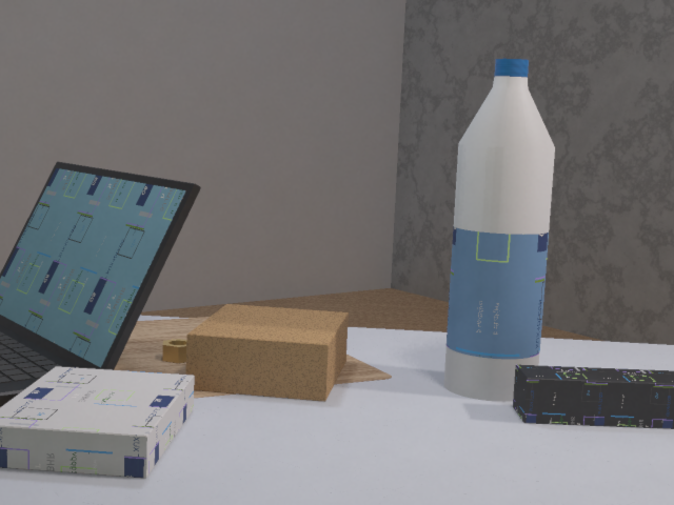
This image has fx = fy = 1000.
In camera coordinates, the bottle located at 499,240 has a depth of 90.2 cm.
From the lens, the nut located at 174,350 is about 100.0 cm away.
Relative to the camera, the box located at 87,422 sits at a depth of 70.6 cm.
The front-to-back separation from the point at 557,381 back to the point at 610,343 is 33.4 cm.
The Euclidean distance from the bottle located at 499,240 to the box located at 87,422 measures 40.0 cm.
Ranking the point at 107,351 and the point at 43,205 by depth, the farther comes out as the point at 43,205.
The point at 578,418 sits 86.0 cm from the camera.
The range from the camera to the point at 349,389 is 93.7 cm.
